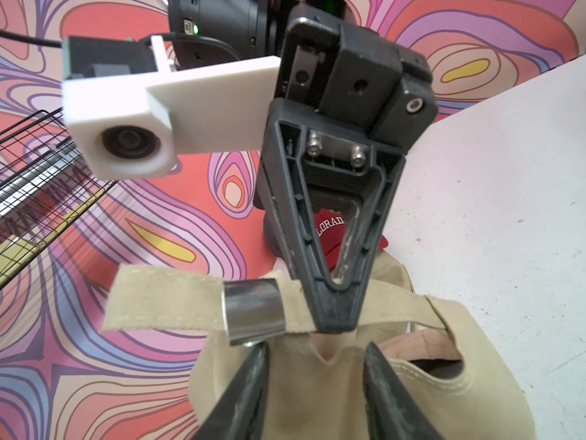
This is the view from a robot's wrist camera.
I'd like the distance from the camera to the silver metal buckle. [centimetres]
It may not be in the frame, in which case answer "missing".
About 8.0cm from the camera.
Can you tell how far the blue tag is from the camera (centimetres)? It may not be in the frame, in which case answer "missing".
missing
